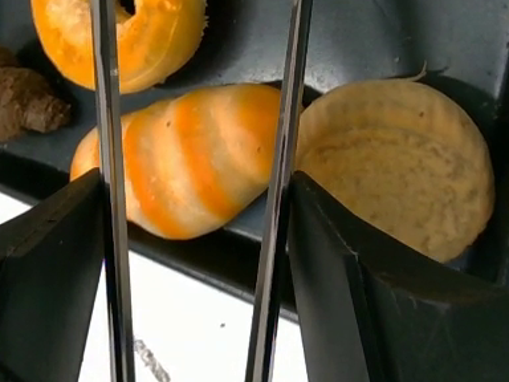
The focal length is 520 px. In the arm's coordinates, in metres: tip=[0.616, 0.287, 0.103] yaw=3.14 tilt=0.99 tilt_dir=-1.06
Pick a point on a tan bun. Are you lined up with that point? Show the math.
Tan bun: pixel (398, 165)
Spot straight below the gripper: (315, 155)
Offset right in the image ≈ 0.045 m
Offset up in the image ≈ 0.005 m
Image right, in the arm's axes = (cos(yaw), sin(yaw)) = (cos(3.14), sin(3.14)) = (-1.000, 0.002)
Image up, in the arm's axes = (-sin(yaw), cos(yaw)) = (-0.002, -1.000)
Move = offset right * image right + offset up * image up = 0.045 * (-1.000, 0.002) + 0.005 * (-0.002, -1.000) = (-0.045, -0.005) m
Target = tip + move = (0.616, 0.287) + (-0.045, -0.005) = (0.571, 0.282) m
Length of the move = sqrt((-0.045)^2 + (-0.005)^2) = 0.045 m
Lined up (within 0.02 m)? 0.045 >= 0.02, so no
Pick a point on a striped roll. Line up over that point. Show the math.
Striped roll: pixel (192, 155)
Spot straight below the gripper: (315, 155)
Offset right in the image ≈ -0.034 m
Offset up in the image ≈ 0.001 m
Image right, in the arm's axes = (cos(yaw), sin(yaw)) = (cos(3.14), sin(3.14)) = (-1.000, 0.002)
Image up, in the arm's axes = (-sin(yaw), cos(yaw)) = (-0.002, -1.000)
Move = offset right * image right + offset up * image up = -0.034 * (-1.000, 0.002) + 0.001 * (-0.002, -1.000) = (0.034, -0.001) m
Target = tip + move = (0.616, 0.287) + (0.034, -0.001) = (0.650, 0.286) m
Length of the move = sqrt(0.034^2 + (-0.001)^2) = 0.034 m
Lined up before the move (within 0.02 m)? 0.034 >= 0.02, so no
